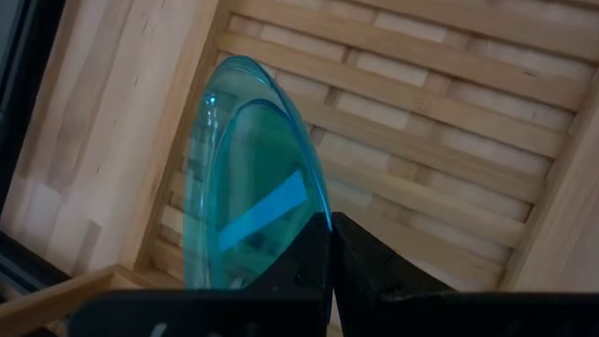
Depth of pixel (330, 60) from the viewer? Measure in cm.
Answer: 20.9cm
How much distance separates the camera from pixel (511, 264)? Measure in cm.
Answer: 17.5cm
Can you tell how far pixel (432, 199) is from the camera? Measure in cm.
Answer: 19.1cm
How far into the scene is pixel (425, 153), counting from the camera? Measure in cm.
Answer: 19.2cm
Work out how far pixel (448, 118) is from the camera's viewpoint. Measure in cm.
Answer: 18.8cm
